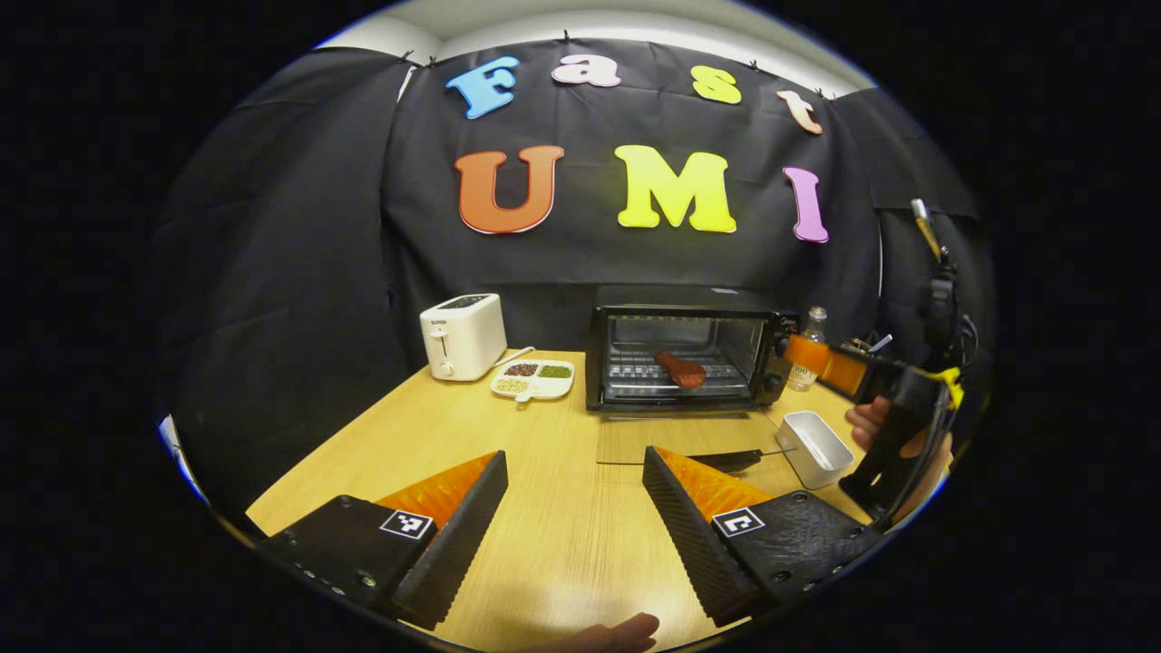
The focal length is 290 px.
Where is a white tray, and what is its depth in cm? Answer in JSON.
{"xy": [550, 388], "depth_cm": 49.9}
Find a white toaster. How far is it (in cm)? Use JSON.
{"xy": [461, 325], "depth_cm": 48.6}
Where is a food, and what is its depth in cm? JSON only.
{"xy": [687, 373], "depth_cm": 44.5}
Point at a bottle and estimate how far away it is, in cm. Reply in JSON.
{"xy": [804, 377], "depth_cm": 42.7}
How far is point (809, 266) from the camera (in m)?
0.639
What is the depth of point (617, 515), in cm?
24.1
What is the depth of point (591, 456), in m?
0.343
